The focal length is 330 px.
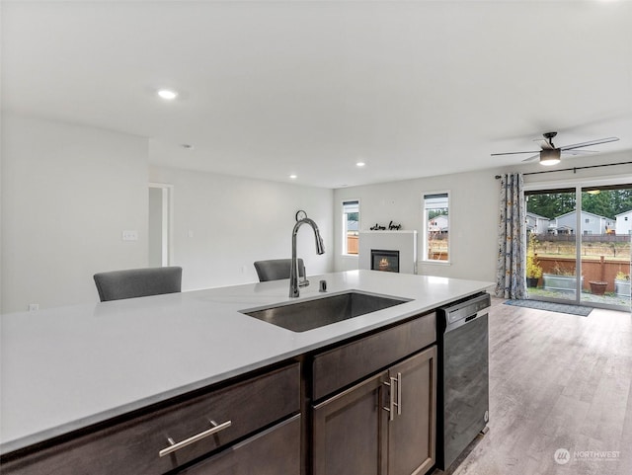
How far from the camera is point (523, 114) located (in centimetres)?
330

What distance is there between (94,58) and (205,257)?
185 inches

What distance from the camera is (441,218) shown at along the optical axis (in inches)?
281

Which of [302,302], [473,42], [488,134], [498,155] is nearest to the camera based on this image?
[302,302]

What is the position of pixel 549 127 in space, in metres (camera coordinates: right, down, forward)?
(2.65, -1.24, 3.72)

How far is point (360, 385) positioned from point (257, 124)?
125 inches

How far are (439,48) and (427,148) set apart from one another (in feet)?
8.83

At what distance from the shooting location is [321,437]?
1054mm

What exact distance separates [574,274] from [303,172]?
16.6 feet

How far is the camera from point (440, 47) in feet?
7.02

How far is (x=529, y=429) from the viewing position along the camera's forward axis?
211cm

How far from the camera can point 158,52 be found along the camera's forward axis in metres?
2.22

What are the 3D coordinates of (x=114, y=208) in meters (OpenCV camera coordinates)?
(-2.42, -0.34, 3.92)

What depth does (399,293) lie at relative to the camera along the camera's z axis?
1.82 meters

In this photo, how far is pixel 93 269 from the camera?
3.80 m

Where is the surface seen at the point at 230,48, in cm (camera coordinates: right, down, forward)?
(-57, -125, 217)

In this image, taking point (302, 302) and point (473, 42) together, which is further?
point (473, 42)

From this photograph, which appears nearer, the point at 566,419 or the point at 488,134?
the point at 566,419

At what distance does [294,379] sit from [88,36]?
240cm

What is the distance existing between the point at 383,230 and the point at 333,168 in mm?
2470

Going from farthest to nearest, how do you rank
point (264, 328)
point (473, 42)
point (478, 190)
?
point (478, 190)
point (473, 42)
point (264, 328)

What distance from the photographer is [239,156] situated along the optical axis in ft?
17.1

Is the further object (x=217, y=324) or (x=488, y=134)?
(x=488, y=134)
